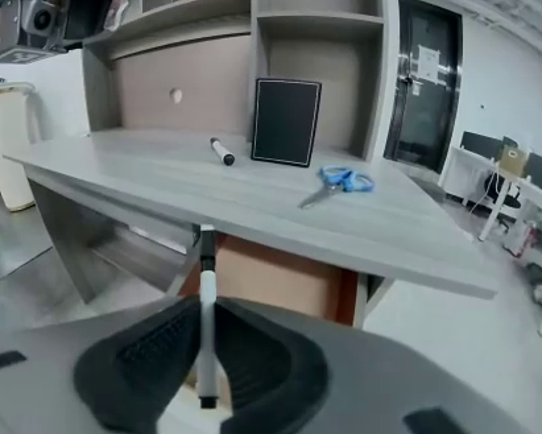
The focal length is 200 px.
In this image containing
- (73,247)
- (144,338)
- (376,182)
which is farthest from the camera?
(73,247)

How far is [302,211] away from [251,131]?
32.8 centimetres

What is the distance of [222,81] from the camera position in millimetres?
495

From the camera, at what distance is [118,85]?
53.2 cm

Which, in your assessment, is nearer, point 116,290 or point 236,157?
point 236,157

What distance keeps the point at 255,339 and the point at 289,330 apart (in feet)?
0.048

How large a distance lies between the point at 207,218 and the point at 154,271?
586 millimetres

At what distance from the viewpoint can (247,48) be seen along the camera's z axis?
43.5 cm

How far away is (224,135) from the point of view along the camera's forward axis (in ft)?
1.674

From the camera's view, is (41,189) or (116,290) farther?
(116,290)

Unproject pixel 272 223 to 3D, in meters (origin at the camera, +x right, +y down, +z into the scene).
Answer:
(0.001, 0.005, 0.164)

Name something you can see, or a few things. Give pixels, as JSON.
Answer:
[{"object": "door", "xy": [427, 83]}]

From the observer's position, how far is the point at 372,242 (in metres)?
0.162

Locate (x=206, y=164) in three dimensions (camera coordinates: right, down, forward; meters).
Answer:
(-0.092, -0.077, 0.273)

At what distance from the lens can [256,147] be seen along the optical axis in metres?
0.299

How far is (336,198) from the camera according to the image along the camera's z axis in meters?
0.223

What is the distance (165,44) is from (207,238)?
69.3cm

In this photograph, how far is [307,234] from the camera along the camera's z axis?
0.159m
